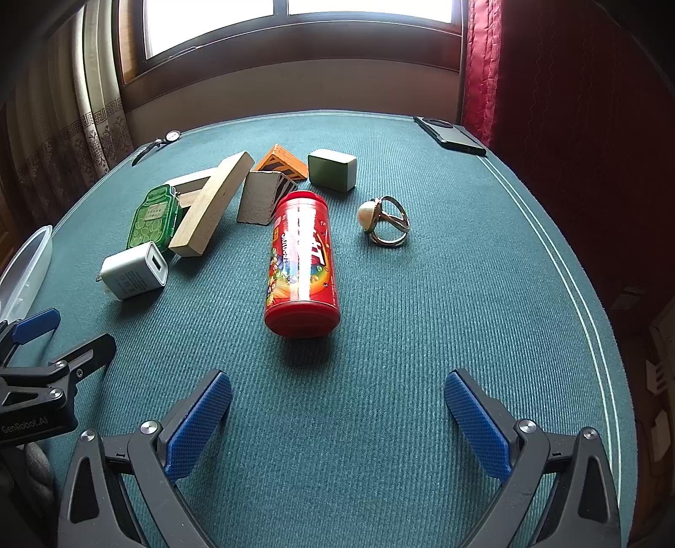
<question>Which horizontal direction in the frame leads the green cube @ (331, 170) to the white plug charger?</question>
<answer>left</answer>
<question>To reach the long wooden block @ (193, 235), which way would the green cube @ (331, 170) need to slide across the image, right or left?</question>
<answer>left</answer>
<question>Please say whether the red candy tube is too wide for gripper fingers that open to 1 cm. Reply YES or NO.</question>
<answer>YES.</answer>
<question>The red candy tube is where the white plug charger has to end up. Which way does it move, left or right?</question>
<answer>right</answer>
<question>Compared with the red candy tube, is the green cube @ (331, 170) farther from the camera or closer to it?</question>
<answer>farther</answer>
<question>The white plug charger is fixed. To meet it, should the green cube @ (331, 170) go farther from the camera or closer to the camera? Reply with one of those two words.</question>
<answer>closer</answer>
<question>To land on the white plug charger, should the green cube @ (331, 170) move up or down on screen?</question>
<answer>down</answer>
